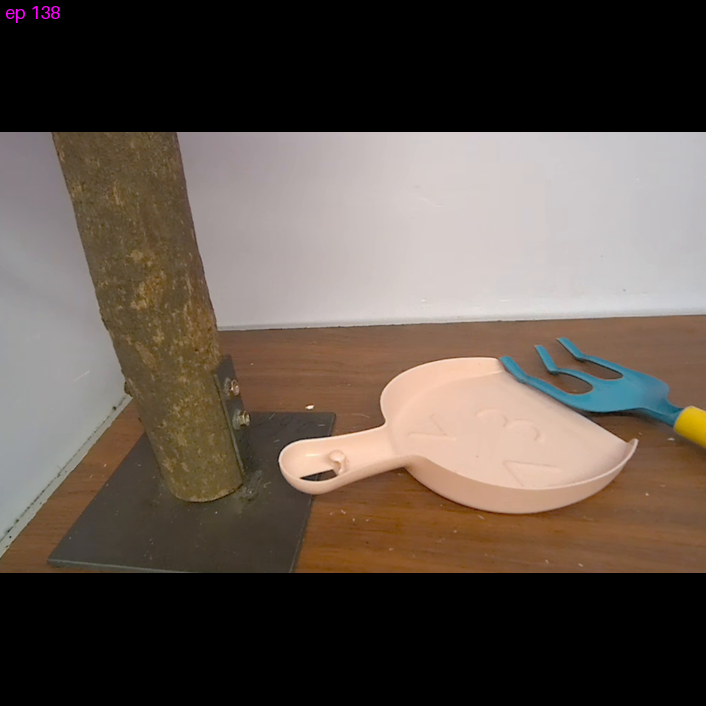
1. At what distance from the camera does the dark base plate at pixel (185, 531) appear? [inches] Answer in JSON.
{"result_in": 10.6}
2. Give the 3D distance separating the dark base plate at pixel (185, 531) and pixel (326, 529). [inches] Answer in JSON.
{"result_in": 3.3}
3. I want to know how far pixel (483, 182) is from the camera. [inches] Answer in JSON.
{"result_in": 18.2}
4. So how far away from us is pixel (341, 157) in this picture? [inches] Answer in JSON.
{"result_in": 18.4}
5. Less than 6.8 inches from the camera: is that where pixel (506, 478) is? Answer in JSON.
{"result": false}
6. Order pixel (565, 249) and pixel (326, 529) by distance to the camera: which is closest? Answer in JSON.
{"result": "pixel (326, 529)"}
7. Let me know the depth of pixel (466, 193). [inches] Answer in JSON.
{"result_in": 18.4}
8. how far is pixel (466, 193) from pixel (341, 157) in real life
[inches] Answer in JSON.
{"result_in": 4.8}
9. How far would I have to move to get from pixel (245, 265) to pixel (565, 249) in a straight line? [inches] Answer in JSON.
{"result_in": 12.7}
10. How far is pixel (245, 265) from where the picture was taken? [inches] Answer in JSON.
{"result_in": 20.6}
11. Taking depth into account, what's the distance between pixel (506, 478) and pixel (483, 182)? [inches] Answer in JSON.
{"result_in": 11.2}
